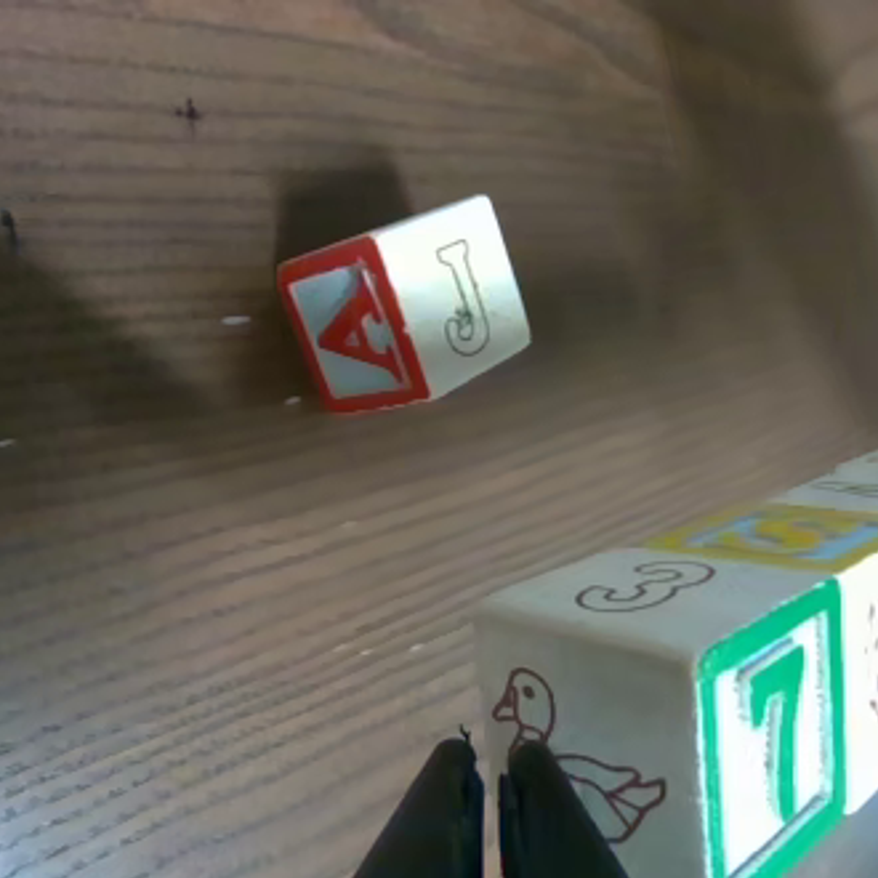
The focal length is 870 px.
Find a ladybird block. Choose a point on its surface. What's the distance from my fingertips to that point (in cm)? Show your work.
Where the fingertips would meet: pixel (486, 786), depth ≈ 9.5 cm
Ladybird block: pixel (403, 307), depth ≈ 14.3 cm
Forward = object depth - fingertip depth = 14.3 - 9.5 = 4.8 cm
Right of the fingertips ≈ -1.4 cm
Down from the fingertips ≈ -6.2 cm
Straight-line distance = √(forward² + right² + down²) = √(4.8² + (-1.4)² + (-6.2)²) = 8.0 cm
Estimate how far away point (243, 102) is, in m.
0.155
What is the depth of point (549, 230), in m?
0.221
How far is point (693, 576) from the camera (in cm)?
9.2
